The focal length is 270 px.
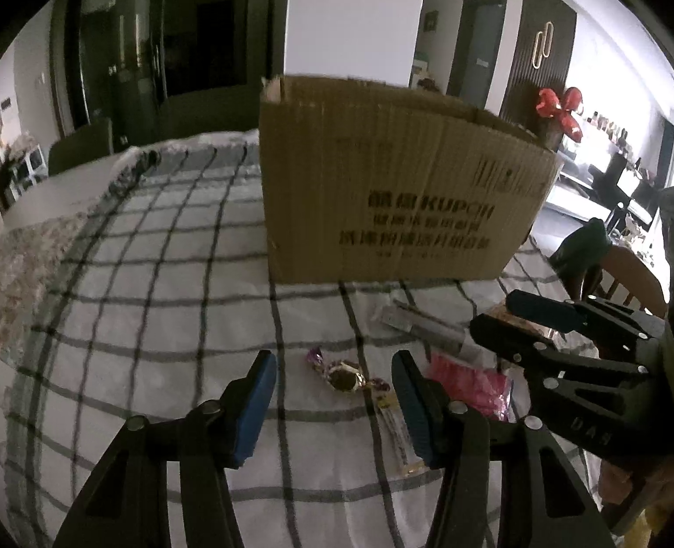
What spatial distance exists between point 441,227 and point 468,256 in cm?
5.2

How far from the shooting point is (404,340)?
198mm

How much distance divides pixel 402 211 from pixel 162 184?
37.6cm

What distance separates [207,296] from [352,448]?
16.4cm

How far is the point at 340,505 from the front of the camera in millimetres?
114

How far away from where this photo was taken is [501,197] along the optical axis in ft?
0.561

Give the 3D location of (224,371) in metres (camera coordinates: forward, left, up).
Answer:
(0.167, 0.078, -0.067)

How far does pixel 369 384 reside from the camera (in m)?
0.171

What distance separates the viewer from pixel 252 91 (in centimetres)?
52.0

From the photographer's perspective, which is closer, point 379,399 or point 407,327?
point 379,399

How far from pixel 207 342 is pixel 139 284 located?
0.108 meters

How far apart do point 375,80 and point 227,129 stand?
86.8 cm

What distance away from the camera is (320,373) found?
17.4cm

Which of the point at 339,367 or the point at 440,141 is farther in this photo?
the point at 339,367

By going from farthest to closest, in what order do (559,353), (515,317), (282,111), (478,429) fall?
1. (515,317)
2. (282,111)
3. (559,353)
4. (478,429)

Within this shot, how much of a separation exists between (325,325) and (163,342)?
0.130 m

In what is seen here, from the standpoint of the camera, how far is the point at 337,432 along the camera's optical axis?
14.7cm

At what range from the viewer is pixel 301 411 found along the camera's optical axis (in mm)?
155

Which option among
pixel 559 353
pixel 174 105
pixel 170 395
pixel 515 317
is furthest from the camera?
pixel 174 105

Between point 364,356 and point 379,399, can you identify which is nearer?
point 379,399

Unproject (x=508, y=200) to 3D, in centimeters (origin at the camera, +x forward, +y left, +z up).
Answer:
(17.3, -13.3, 5.9)

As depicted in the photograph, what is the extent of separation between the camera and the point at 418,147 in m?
0.141

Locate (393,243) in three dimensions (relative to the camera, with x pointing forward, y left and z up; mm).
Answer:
(201, -43, 23)
